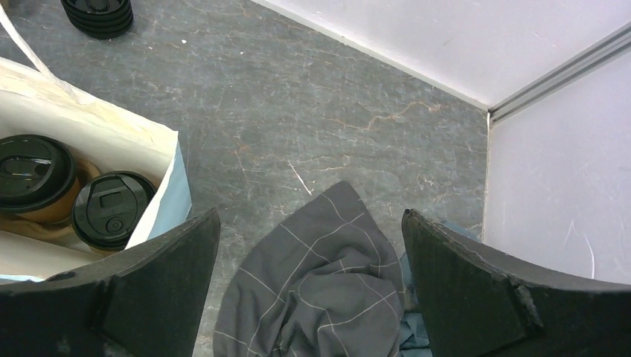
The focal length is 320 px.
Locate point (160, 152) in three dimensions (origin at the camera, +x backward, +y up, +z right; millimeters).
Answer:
(-291, 24, -140)

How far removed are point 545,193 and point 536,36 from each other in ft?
0.92

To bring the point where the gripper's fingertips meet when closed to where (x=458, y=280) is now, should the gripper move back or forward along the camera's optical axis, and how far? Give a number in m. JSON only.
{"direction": "back", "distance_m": 0.057}

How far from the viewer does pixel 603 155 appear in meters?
0.49

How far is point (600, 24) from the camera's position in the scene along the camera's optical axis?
52.5 centimetres

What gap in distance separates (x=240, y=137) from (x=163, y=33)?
0.737 feet

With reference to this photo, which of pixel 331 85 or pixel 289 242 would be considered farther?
pixel 331 85

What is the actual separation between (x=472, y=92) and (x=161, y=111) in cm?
63.7

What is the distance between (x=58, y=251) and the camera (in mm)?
355

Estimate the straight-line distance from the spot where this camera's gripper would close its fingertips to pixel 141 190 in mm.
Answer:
271

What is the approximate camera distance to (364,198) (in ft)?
1.85

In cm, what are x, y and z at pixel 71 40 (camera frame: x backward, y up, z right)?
(-49.5, 21.6, -37.6)

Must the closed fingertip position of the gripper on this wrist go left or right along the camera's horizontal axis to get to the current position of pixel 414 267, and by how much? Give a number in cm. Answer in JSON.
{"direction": "right", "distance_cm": 4.3}

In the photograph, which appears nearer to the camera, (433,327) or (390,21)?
(433,327)

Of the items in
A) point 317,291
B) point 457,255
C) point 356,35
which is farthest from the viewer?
point 356,35

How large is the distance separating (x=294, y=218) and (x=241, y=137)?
0.519 feet

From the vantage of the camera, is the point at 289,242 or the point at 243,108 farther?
the point at 243,108

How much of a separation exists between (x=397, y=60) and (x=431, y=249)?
647mm

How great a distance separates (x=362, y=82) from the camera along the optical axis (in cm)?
64.0

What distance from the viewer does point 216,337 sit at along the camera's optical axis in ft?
1.41

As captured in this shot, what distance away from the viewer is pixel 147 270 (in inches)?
3.33

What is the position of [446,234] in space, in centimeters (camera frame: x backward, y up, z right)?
(-10.8, -1.9, 4.5)

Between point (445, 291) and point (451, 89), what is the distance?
0.70m

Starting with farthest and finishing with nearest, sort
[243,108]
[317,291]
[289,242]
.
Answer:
[243,108], [289,242], [317,291]

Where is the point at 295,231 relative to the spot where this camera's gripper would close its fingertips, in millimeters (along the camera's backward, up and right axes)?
(-345, -63, -27)

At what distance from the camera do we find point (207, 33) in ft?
1.87

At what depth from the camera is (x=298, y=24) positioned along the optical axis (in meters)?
0.64
